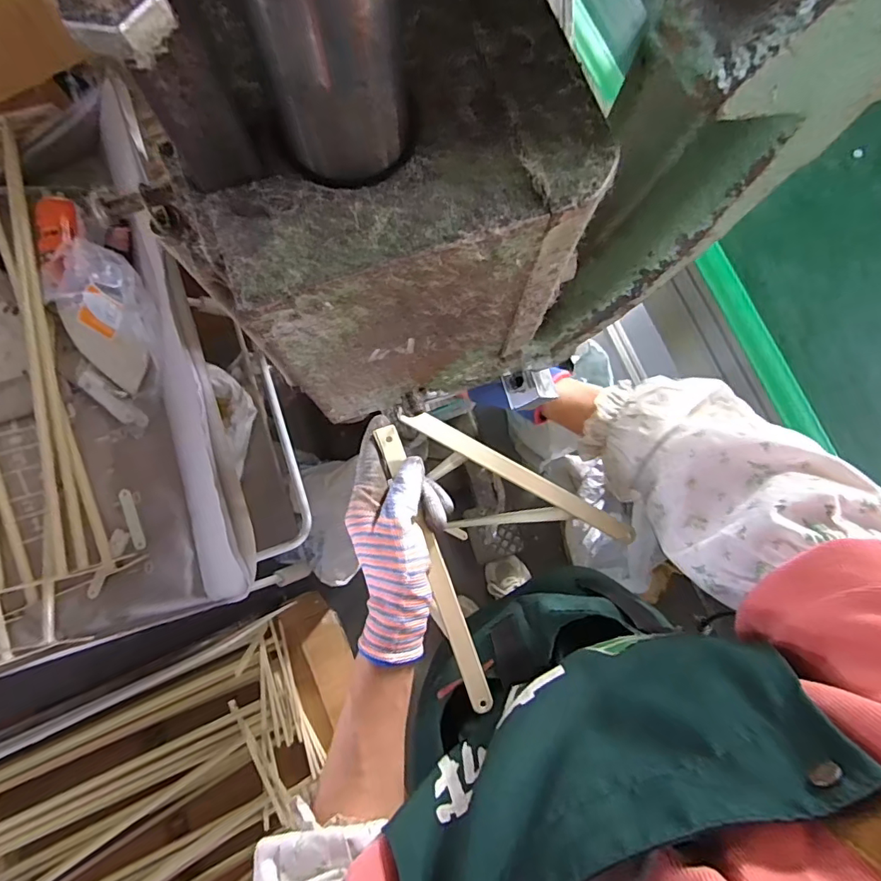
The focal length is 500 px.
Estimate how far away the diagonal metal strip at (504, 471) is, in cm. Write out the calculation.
Endpoints: (410, 416), (631, 538)
Actual size ≈ 21.0 cm
Size in the image = √((631 − 410)² + (538 − 416)²) = 252 px
Depth = focal length × actual size / size in the image = 500 × 21.0 / 252 = 41.7 cm
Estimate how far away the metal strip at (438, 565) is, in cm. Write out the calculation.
Endpoints: (383, 427), (485, 713)
Actual size ≈ 24.2 cm
Size in the image = √((485 − 383)² + (713 − 427)²) = 304 px
Depth = focal length × actual size / size in the image = 500 × 24.2 / 304 = 39.8 cm
